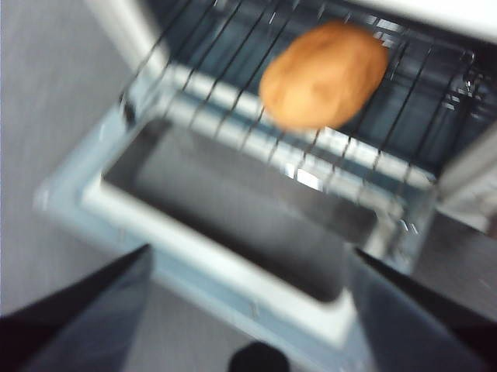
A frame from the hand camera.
Question: will need to grip the potato, how wide is it
In millimeters, please. Leave out the unit.
Answer: 83

Question: what is distance of the potato to the camera
In millimeters, please. Leave out the unit.
Answer: 218

